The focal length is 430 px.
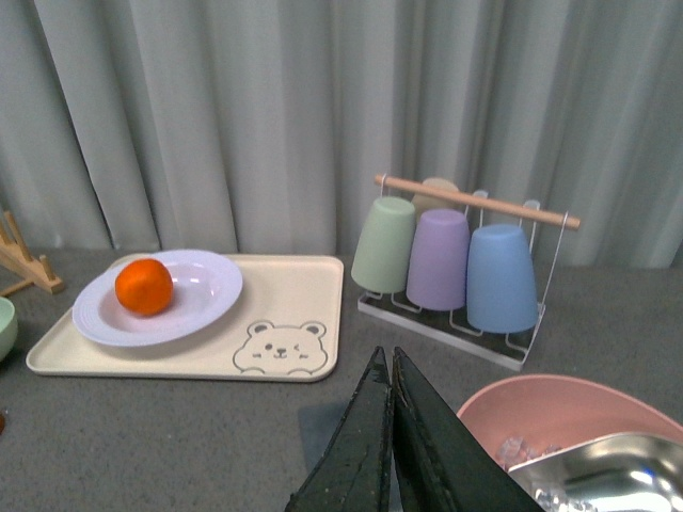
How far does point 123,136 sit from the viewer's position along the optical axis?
0.658m

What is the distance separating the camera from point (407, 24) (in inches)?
22.61

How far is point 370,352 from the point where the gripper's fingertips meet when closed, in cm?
44.5

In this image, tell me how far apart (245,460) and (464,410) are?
0.216 metres

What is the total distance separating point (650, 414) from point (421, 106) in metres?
0.499

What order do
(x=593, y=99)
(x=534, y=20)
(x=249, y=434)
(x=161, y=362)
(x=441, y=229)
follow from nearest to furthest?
(x=249, y=434)
(x=441, y=229)
(x=161, y=362)
(x=534, y=20)
(x=593, y=99)

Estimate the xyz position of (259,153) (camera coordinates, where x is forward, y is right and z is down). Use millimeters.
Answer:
(660, -128, -168)

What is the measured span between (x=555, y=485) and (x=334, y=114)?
544 mm

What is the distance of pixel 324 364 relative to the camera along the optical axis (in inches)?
20.29

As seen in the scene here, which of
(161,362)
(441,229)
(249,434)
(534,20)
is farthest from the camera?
(534,20)

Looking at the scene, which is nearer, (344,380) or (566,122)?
(344,380)

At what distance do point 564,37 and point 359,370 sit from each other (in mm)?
517

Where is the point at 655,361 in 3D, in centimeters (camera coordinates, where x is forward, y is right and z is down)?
(52.0, 38.8, 12.4)

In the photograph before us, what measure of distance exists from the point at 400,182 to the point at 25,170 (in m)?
0.618

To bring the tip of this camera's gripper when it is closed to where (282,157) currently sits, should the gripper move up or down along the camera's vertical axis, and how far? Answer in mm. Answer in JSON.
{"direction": "up", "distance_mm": 183}

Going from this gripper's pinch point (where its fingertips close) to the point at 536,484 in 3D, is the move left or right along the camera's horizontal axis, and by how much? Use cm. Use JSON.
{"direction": "right", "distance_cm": 14.5}

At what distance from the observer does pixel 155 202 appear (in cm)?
73.4

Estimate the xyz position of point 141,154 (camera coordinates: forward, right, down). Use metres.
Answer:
(0.691, -0.328, -0.175)

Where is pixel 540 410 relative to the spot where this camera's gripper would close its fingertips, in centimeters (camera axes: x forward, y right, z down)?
(27.5, 16.9, 11.0)

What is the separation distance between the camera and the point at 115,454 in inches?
16.23

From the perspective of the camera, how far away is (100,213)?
2.433ft

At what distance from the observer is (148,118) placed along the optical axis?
0.651 metres

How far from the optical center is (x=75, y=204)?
71.9 cm

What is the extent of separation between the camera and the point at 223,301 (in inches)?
24.05

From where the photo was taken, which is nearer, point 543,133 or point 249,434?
point 249,434

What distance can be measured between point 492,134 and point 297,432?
532 millimetres

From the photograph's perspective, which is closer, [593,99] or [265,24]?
[265,24]
